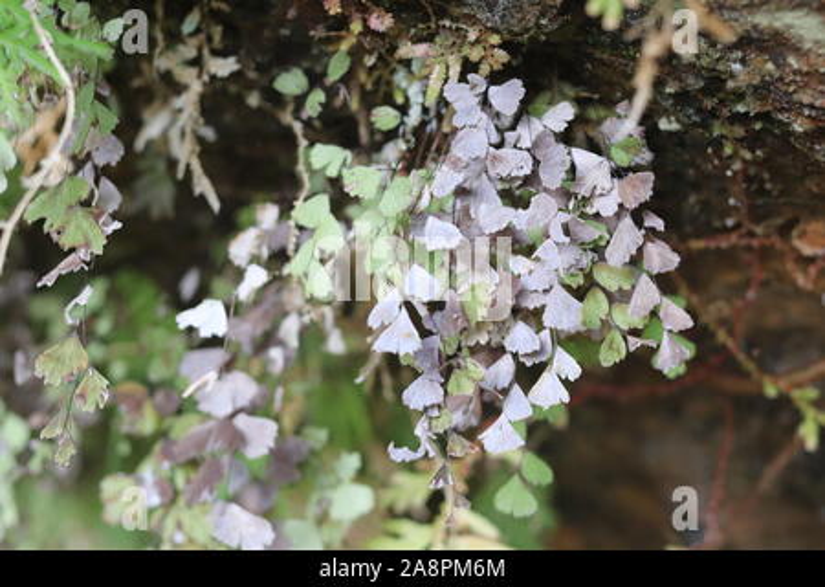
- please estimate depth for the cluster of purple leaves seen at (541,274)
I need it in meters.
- About 0.297 meters from the camera.
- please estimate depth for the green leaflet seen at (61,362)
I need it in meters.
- About 0.307 meters from the camera.
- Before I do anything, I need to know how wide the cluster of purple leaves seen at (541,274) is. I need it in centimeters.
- I'd estimate 6.8 centimeters.
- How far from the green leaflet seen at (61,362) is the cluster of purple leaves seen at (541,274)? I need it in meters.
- 0.117 meters
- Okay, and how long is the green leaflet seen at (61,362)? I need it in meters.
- Approximately 0.013 meters.
